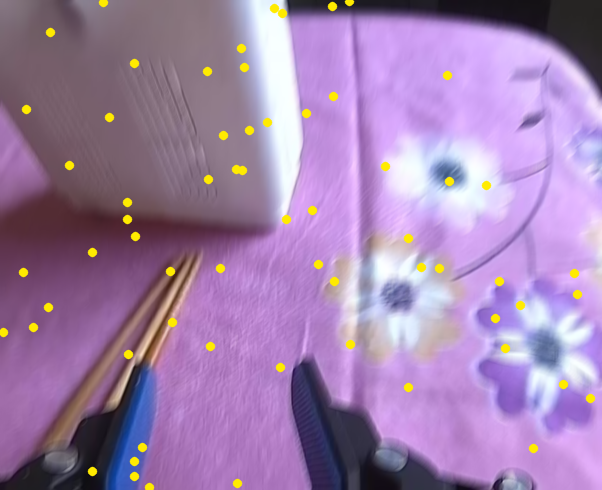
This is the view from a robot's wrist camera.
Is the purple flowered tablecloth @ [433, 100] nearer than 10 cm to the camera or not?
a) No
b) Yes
a)
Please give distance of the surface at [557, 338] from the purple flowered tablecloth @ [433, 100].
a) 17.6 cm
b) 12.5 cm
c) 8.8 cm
a)
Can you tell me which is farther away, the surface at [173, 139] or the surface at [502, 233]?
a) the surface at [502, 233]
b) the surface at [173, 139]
a)
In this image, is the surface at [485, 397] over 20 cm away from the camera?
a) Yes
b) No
b)
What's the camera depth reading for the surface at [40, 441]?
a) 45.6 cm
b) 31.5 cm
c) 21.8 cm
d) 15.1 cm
d)
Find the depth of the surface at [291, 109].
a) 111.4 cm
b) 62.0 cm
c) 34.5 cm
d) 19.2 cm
d)
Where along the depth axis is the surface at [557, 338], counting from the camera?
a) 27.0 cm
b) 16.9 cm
b)
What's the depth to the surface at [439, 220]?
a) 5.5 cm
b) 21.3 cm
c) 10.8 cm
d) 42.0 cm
b)
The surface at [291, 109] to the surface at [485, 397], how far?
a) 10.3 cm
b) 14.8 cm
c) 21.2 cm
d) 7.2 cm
b)
